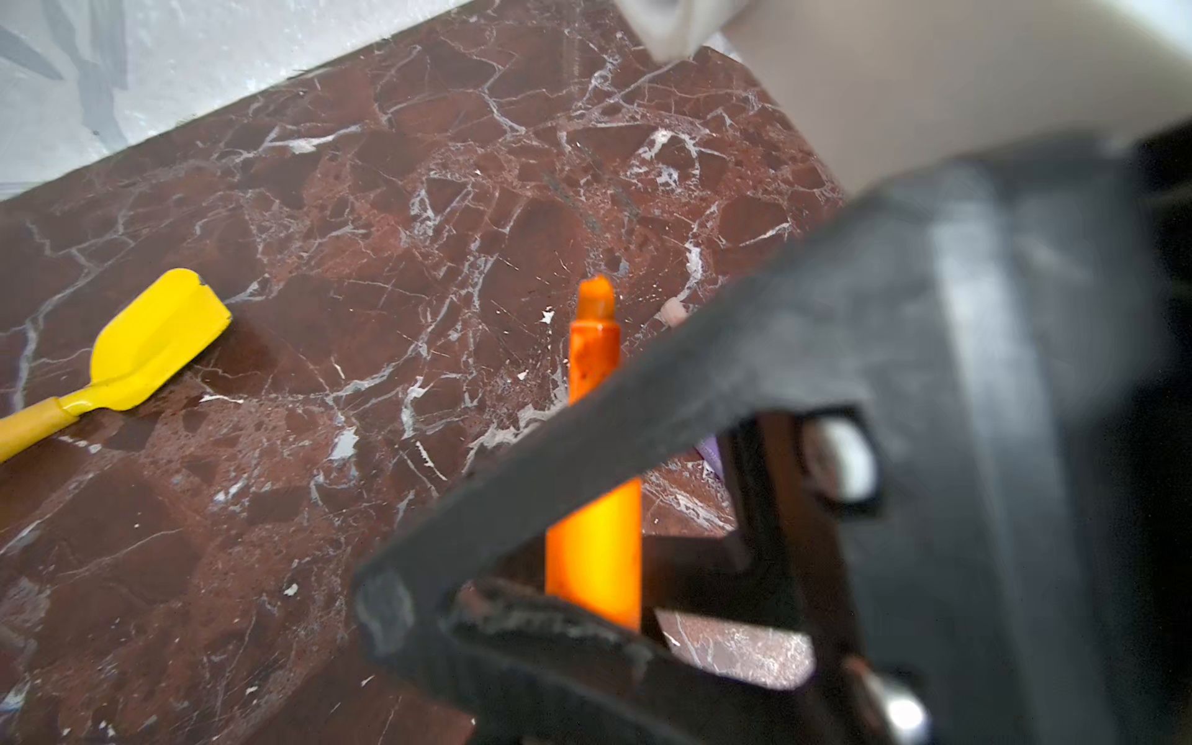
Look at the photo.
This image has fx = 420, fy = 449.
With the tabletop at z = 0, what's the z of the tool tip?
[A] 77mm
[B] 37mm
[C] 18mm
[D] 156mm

[D] 156mm

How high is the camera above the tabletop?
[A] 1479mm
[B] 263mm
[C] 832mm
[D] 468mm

[B] 263mm

